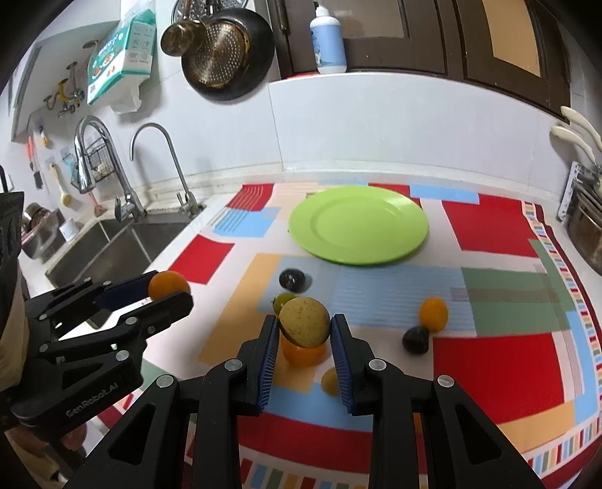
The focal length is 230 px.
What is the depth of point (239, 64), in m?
0.30
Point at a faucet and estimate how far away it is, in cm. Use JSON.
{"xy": [191, 207], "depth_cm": 50.4}
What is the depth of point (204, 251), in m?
0.36
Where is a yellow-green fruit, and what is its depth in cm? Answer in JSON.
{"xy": [304, 318], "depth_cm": 11.2}
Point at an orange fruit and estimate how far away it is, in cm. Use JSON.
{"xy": [168, 282], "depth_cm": 13.0}
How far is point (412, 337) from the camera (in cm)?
18.6
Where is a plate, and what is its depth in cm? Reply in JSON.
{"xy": [354, 225], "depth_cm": 35.4}
